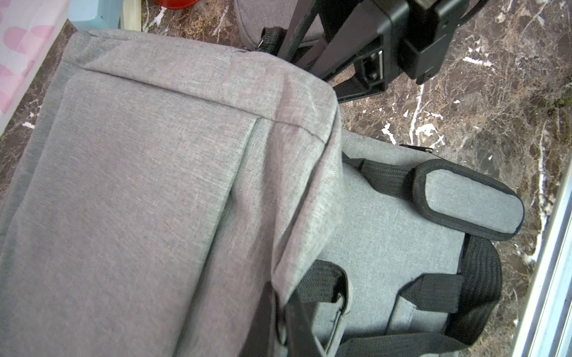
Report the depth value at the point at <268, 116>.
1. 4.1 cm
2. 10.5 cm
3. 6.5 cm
2
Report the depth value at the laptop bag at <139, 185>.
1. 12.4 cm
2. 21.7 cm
1
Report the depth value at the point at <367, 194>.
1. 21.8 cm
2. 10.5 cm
1
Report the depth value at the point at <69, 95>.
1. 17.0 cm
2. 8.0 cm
1
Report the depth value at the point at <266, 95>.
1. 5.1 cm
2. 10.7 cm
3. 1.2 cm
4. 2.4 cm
2
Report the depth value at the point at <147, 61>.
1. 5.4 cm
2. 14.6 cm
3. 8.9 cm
2
